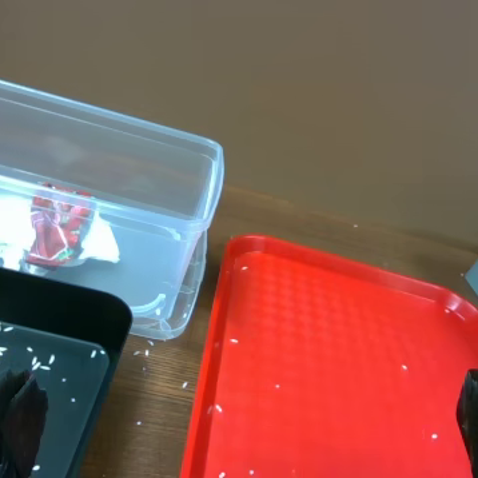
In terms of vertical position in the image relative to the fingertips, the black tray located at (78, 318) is further up.
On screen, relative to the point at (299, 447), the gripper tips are higher.
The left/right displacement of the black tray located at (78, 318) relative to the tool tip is 12 cm left.
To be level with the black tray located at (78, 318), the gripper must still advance 17 cm.
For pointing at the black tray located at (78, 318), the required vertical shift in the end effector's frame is down.
